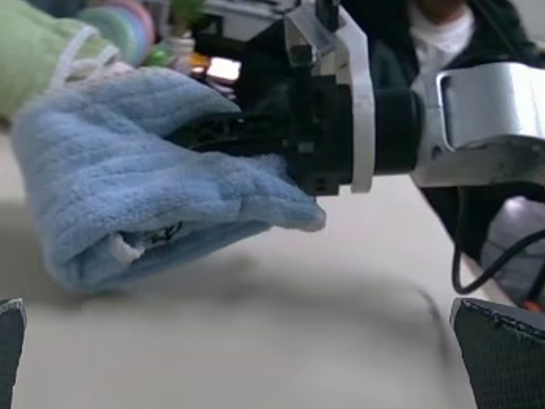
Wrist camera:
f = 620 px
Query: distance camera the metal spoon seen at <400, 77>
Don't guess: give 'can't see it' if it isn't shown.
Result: can't see it
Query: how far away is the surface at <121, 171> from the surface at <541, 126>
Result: 212 millimeters.
